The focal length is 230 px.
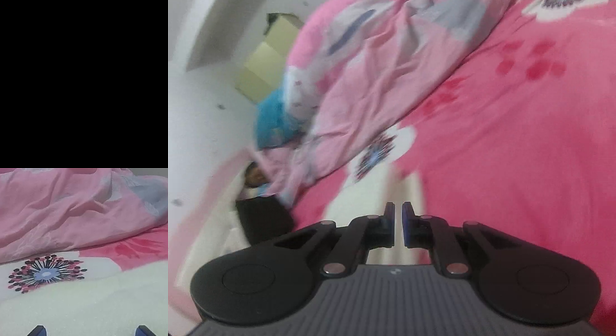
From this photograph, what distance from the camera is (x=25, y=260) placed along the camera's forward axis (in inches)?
16.06

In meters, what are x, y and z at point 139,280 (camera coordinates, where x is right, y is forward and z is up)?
(0.050, 0.206, -0.026)

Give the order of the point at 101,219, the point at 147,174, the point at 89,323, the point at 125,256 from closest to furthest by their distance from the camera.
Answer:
the point at 89,323 < the point at 125,256 < the point at 101,219 < the point at 147,174

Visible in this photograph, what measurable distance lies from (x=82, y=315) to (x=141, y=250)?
0.293 m

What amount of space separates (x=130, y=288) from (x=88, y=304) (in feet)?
0.136

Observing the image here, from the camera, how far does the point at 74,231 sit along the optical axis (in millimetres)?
455

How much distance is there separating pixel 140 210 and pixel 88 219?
0.149m

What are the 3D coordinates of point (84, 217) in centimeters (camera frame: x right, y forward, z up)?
(0.0, 48.1, 7.2)

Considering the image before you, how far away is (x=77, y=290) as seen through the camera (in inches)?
8.04

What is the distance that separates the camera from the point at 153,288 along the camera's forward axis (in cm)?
19.0

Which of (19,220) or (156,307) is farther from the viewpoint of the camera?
(19,220)

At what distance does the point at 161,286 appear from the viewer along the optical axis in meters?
0.192

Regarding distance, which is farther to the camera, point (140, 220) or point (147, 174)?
point (147, 174)

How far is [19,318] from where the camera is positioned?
0.184m

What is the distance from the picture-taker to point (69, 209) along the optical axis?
0.473 metres

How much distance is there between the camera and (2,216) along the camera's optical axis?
19.14 inches

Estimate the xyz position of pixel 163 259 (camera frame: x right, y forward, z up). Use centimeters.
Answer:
(14.0, 38.8, -1.1)

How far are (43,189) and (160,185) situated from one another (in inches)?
13.85

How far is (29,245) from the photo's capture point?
0.415 m

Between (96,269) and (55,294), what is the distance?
0.171 meters

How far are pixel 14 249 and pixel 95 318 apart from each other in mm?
284

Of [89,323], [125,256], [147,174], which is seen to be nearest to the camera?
[89,323]
